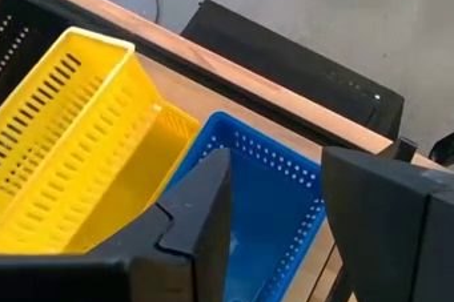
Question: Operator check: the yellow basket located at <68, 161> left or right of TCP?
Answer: Left

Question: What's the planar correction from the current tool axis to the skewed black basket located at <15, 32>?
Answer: Left 23.8 cm; down 4.1 cm

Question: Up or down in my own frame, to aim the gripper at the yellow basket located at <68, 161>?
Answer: Down

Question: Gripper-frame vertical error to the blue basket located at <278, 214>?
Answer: Down 18.6 cm

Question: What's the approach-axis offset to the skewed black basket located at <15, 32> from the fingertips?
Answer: 33.4 cm

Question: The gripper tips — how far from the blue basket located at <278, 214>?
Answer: 29.9 cm

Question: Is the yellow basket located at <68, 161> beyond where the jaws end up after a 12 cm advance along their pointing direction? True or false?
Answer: True

